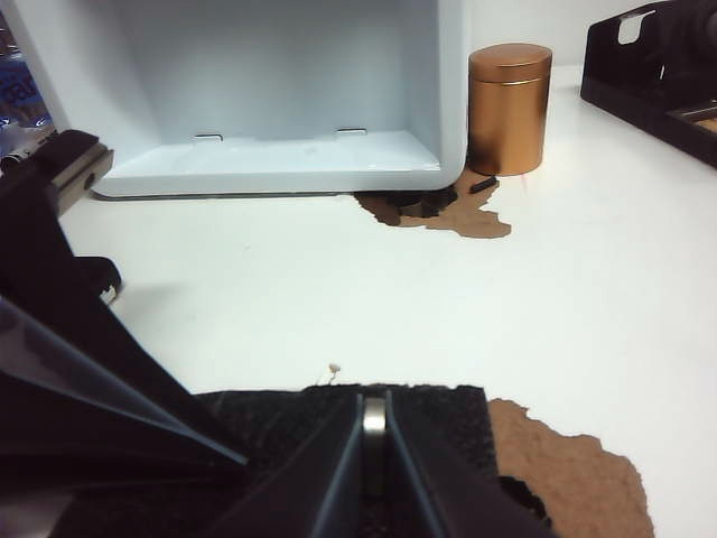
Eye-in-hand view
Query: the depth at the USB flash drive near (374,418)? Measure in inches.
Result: Approximately 3.7 in.
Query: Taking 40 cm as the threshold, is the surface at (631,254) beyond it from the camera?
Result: nope
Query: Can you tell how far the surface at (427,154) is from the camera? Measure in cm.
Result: Maybe 27.5 cm.
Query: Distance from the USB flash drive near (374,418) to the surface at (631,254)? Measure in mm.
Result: Best guess: 175 mm.
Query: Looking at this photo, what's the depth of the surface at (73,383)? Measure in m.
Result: Close to 0.116 m.
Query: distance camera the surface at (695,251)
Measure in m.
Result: Close to 0.218 m.
